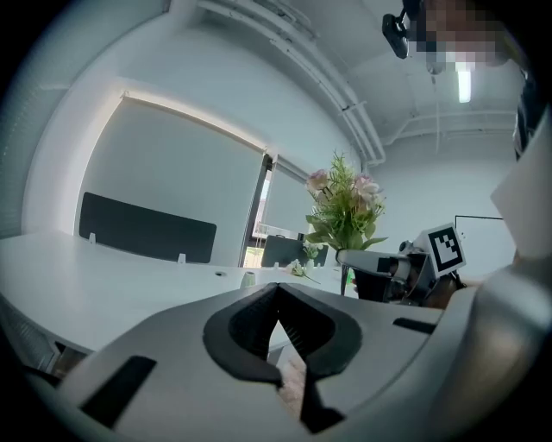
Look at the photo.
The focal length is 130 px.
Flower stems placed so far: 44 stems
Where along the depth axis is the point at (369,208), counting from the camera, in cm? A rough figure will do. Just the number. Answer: 17
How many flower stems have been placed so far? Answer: So far, 44 stems have been placed.
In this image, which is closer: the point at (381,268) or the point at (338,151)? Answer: point at (381,268)
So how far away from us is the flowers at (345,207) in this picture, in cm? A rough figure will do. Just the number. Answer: 18
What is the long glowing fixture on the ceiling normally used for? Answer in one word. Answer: Lighting
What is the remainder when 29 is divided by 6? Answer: The remainder is 5.
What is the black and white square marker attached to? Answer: A device beside the flowers
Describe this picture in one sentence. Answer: A wide-angle view past a gripper with dark fingertips shows a bunch of pink flowers with green leaves near a white table in a pale room with window blinds.
